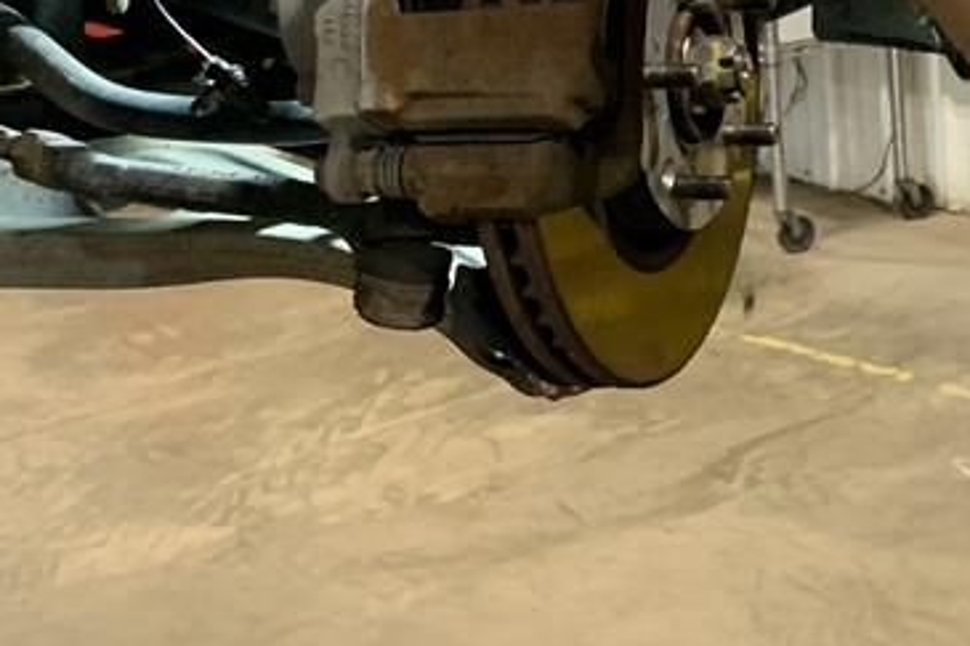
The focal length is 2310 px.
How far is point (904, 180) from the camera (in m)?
3.512
